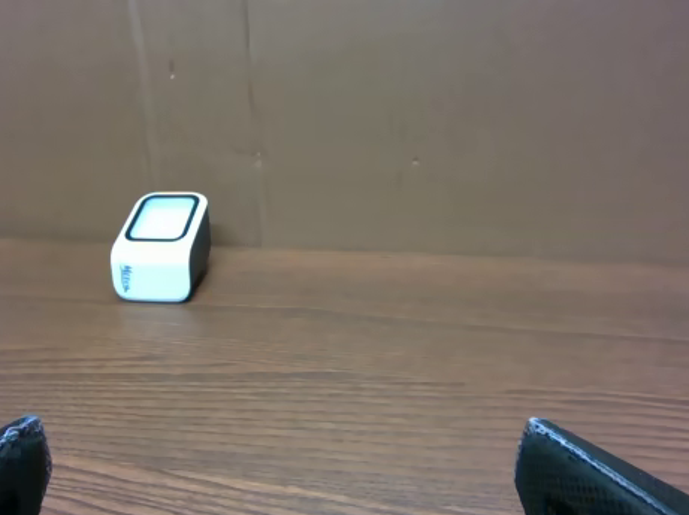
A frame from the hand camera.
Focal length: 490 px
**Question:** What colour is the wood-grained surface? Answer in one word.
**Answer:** Brown

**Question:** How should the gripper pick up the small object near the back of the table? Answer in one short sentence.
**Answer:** Grip it gently by its two opposite sides and lift it straight up.

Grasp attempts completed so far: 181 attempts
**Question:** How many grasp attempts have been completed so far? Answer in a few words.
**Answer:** 181 attempts

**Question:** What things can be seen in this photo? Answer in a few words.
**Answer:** A small boxy object, a wooden surface, a plain backdrop and gripper fingertips.

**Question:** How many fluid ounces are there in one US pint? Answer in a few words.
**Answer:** 16 fluid ounces

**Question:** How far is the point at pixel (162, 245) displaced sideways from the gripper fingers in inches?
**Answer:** left: 5.1

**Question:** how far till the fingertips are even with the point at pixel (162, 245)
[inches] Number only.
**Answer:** 16.1

